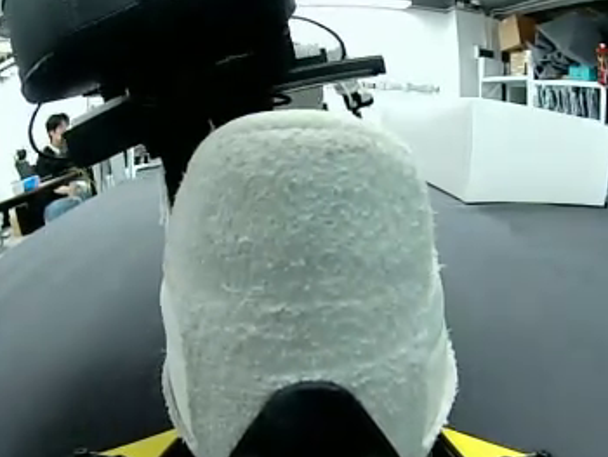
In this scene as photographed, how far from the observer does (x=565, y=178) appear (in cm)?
45.1

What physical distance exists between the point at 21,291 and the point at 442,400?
381mm

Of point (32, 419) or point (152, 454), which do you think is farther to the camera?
point (32, 419)

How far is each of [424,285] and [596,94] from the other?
3618 millimetres

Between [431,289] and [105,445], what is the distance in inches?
5.70

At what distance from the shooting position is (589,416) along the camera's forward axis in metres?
0.112

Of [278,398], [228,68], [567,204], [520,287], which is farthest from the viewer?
[567,204]

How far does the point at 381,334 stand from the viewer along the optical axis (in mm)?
72

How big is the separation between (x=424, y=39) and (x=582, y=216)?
490.3 centimetres

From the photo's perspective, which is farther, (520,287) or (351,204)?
(520,287)

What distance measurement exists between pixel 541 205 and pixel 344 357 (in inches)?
20.19

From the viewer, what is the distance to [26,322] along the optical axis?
225 mm

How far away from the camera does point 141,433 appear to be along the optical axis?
5.02 inches

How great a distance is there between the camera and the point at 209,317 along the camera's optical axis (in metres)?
0.072

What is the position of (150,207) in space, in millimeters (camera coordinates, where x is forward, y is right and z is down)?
(544, -242, -41)

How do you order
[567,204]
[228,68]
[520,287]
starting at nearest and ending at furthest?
1. [228,68]
2. [520,287]
3. [567,204]

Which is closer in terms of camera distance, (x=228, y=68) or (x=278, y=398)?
(x=278, y=398)

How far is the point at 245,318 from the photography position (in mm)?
71

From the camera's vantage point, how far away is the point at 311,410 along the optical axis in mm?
64

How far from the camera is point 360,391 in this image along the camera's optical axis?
69mm

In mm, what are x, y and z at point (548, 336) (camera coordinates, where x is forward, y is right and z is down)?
(173, 144, 56)

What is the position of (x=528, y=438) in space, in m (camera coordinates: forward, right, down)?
(0.109, 0.093, 0.081)

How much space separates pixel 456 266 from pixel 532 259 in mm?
82
